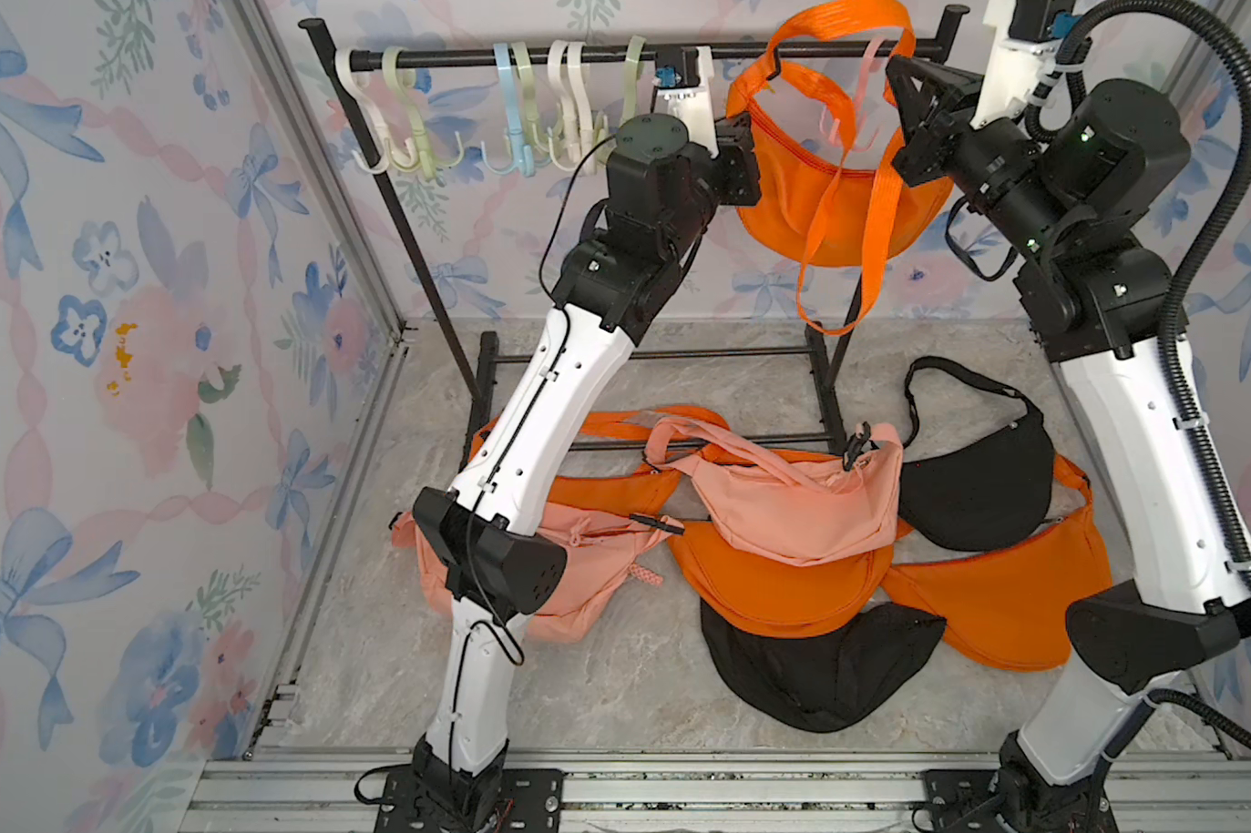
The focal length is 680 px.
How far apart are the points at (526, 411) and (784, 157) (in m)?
0.401
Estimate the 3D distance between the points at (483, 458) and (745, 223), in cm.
40.5
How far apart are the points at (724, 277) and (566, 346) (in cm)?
70.3
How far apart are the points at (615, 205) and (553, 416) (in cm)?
17.4
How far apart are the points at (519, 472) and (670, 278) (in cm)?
19.4
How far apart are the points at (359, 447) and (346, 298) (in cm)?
24.8
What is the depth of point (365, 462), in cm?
107.6
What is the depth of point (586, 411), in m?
0.551
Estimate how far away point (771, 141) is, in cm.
71.2
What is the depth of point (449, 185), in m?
1.058
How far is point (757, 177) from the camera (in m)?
0.635
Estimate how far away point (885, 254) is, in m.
0.666
